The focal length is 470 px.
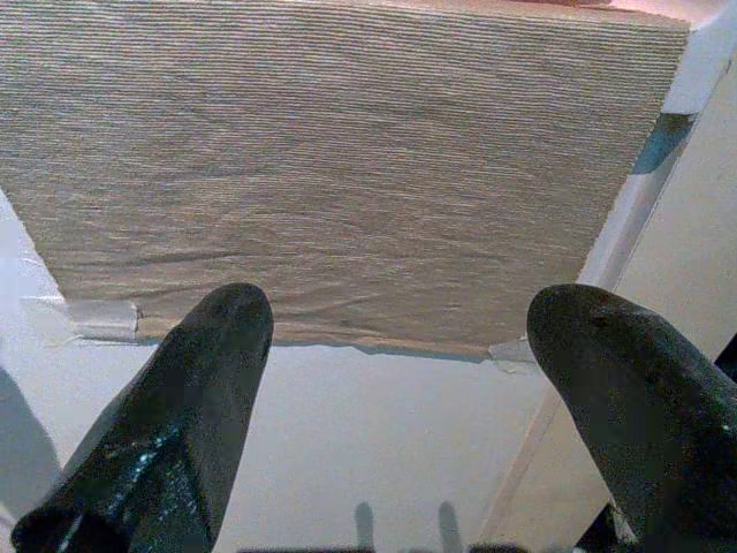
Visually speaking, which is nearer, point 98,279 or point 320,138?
point 320,138

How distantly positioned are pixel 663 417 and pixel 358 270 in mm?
200

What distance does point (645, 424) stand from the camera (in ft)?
0.223

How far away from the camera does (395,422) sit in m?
0.353

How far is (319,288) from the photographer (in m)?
0.268

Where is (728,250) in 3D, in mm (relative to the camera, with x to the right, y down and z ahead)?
(192, -10, 246)

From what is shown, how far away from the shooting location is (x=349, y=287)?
0.266m

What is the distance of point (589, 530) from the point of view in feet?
1.487

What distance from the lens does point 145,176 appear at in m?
0.223

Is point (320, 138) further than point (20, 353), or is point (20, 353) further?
point (20, 353)

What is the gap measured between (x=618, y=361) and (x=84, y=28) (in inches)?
8.51

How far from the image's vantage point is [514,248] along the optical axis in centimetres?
24.4

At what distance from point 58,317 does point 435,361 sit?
244mm

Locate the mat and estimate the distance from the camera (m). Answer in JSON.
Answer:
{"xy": [347, 161], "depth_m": 0.215}

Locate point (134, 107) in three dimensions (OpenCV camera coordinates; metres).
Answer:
(-0.101, -0.070, 0.201)

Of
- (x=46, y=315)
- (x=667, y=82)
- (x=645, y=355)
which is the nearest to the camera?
(x=645, y=355)

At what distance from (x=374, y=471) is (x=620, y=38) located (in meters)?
0.351

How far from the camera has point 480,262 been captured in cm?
25.0
